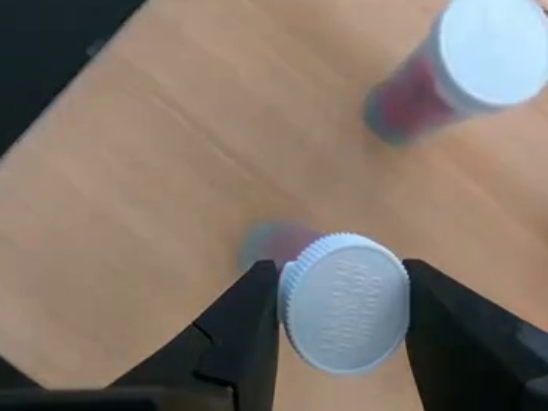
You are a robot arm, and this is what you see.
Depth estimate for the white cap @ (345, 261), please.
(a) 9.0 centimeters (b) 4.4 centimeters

a

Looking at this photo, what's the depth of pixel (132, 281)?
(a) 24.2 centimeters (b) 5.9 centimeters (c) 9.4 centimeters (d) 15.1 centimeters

d

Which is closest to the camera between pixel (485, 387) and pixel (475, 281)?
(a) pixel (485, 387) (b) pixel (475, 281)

a

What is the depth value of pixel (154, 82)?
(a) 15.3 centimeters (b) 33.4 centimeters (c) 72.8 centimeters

a

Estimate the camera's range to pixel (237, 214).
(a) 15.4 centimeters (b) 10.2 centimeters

a

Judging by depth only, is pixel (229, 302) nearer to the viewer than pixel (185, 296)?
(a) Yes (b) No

a

